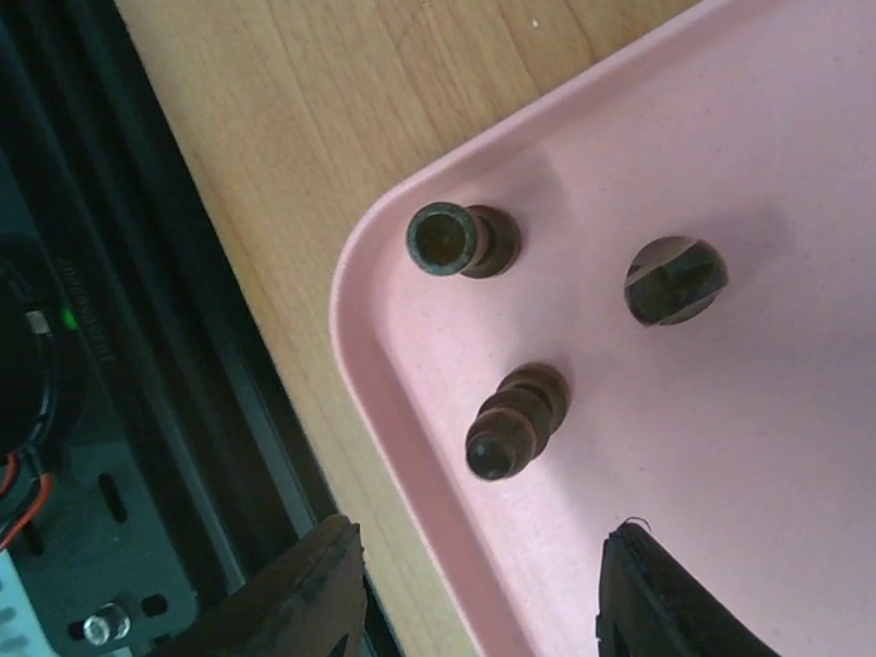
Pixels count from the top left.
lateral move to align with the pink tray located at (777, 431) = Right 0.061 m
depth at the pink tray located at (777, 431) = 0.124 m
